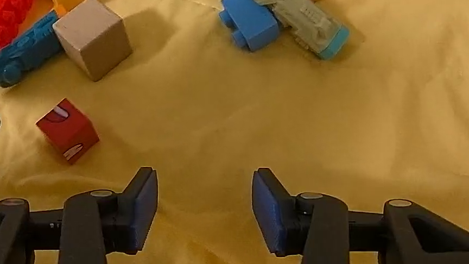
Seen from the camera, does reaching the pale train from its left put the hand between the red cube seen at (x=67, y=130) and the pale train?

yes

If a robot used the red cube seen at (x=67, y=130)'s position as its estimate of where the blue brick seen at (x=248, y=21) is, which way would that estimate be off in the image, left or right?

left

